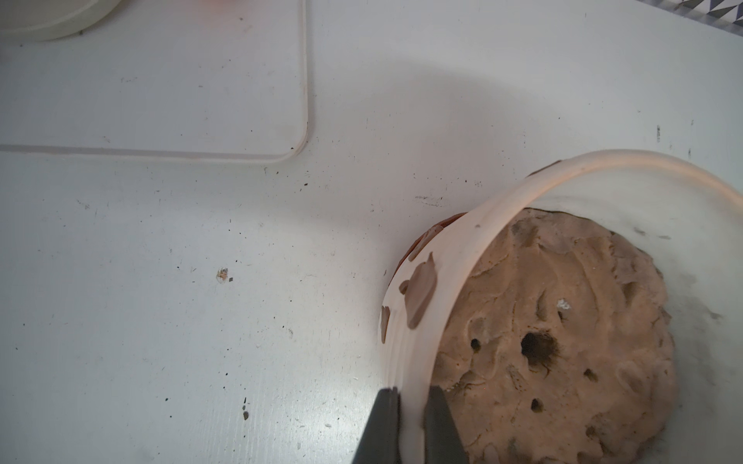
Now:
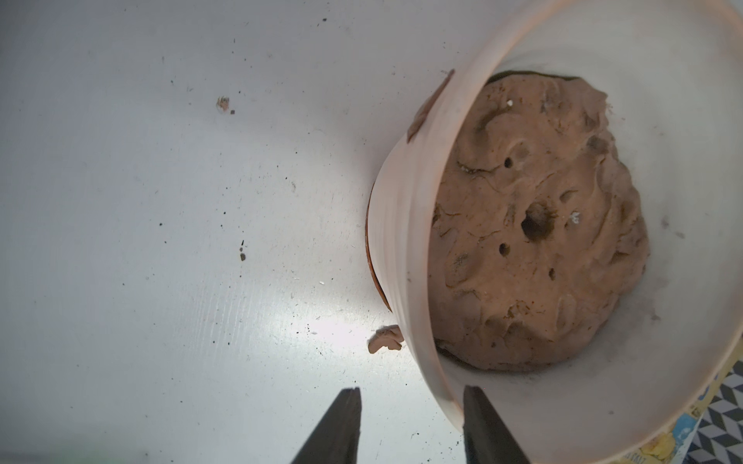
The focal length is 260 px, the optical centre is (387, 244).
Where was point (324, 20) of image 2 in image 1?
[305, 185]
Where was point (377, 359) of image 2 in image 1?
out of view
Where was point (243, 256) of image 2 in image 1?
[246, 415]
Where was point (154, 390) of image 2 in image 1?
out of view
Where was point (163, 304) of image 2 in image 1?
out of view
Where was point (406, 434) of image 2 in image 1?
out of view
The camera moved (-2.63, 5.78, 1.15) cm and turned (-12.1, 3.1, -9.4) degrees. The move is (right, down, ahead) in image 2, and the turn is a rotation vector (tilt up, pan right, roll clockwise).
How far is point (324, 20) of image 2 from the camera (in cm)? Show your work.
Same point in image 1: (305, 185)
Lens distortion: small, but non-square pixels can throw off triangulation
Estimated depth ≈ 21.1 cm
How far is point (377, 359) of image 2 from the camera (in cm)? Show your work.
Same point in image 1: out of view, so can't triangulate
Estimated depth ≈ 28.5 cm
